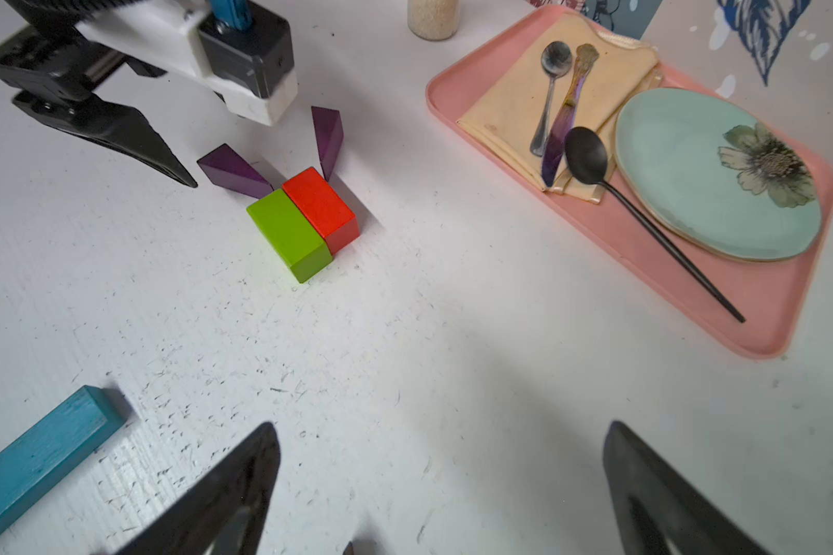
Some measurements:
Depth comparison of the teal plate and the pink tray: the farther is the teal plate.
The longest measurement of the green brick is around 7 centimeters.
